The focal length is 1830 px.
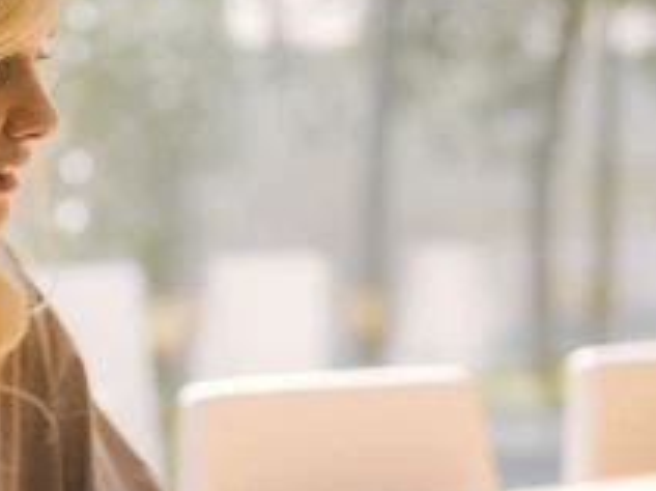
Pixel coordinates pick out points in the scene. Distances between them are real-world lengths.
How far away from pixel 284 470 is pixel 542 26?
7.37ft

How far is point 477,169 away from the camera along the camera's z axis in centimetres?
442

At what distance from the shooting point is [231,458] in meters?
2.44

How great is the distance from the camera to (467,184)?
441 centimetres

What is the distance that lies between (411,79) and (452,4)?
0.20 metres

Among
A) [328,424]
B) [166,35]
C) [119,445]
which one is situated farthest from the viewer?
[166,35]

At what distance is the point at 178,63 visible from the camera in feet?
13.3

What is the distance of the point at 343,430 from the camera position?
255 cm

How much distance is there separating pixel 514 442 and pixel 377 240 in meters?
0.63

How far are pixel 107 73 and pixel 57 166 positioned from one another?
236 millimetres

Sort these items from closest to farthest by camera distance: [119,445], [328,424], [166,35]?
[119,445], [328,424], [166,35]

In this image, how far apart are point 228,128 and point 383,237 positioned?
18.4 inches

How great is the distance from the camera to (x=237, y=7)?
4143 millimetres

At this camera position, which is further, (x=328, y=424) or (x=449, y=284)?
(x=449, y=284)

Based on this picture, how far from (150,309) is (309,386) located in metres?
1.56

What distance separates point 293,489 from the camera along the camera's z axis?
249 cm

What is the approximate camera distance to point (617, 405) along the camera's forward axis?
286 centimetres

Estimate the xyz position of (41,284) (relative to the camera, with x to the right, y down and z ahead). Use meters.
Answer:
(-0.28, 0.04, 1.80)

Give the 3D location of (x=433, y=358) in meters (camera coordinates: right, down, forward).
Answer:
(0.25, 0.27, 4.43)

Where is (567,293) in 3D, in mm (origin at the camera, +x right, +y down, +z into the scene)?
(589, 121, 4570)

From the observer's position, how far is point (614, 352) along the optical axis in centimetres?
289

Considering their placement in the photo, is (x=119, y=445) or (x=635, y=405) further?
(x=635, y=405)

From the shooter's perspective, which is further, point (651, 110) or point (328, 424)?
point (651, 110)
